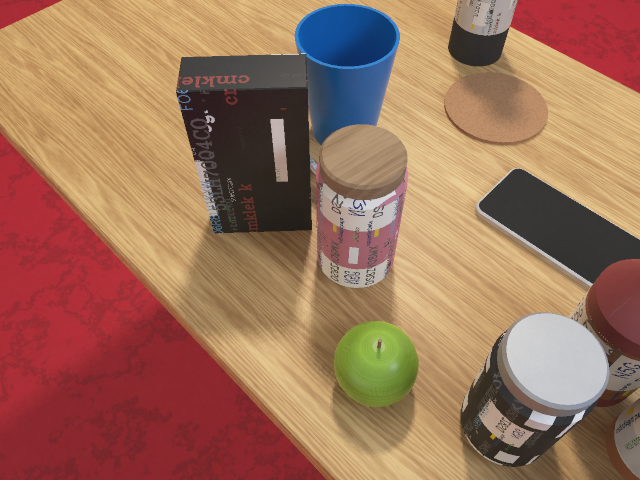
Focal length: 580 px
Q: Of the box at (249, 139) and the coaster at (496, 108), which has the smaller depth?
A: Of the coaster at (496, 108) and the box at (249, 139), the one nearer the lens is the box.
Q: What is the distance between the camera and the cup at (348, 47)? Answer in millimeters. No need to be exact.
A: The z-distance from the camera to the cup at (348, 47) is 549 mm.
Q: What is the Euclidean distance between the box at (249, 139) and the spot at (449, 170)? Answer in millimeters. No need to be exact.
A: Taking depth into account, the box at (249, 139) and the spot at (449, 170) are 220 mm apart.
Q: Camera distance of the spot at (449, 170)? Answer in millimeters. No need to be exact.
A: The spot at (449, 170) has a depth from the camera of 554 mm.
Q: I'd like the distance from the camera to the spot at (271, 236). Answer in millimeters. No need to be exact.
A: The camera sees the spot at (271, 236) at a depth of 511 mm.
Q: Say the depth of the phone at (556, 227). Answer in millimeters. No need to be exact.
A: From the look of it, the phone at (556, 227) is 505 mm from the camera.
